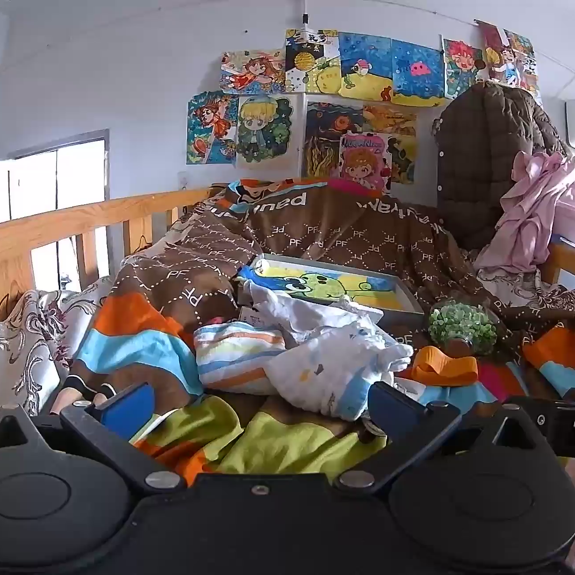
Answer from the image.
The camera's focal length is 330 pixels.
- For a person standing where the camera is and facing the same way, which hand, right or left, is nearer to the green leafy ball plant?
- right
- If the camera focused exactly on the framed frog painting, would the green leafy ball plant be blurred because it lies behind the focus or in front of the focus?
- in front of the focus
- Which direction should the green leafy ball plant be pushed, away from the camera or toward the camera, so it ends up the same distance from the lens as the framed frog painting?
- away from the camera
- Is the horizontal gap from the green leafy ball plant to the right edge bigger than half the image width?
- no
